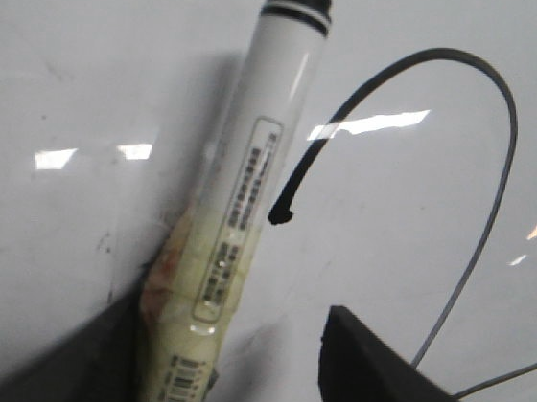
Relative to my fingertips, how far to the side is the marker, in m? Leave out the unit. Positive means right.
-0.007
